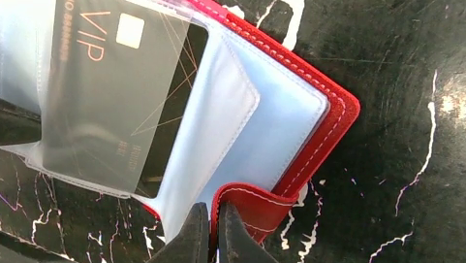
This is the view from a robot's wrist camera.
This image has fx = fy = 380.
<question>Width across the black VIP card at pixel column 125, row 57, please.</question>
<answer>5.4 cm.</answer>
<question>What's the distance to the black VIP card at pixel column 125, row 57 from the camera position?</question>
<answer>14.2 cm.</answer>
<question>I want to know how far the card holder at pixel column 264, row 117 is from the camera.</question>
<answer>14.1 cm.</answer>
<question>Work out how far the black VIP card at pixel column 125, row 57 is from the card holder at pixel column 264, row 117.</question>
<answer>5.7 cm.</answer>
